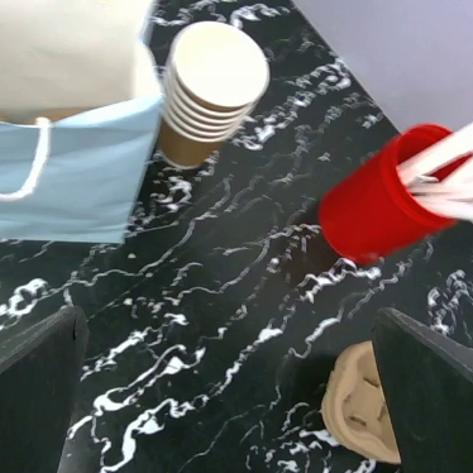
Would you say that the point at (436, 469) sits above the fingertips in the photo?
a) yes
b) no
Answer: b
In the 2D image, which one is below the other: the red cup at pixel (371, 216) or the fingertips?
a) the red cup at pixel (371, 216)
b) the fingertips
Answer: b
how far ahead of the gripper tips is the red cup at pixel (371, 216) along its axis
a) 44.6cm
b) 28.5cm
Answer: b
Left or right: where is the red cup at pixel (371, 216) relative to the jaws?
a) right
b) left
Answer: a
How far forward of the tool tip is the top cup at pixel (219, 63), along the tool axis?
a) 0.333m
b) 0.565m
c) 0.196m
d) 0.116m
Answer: a
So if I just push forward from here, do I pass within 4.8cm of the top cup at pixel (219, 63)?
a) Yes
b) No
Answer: b
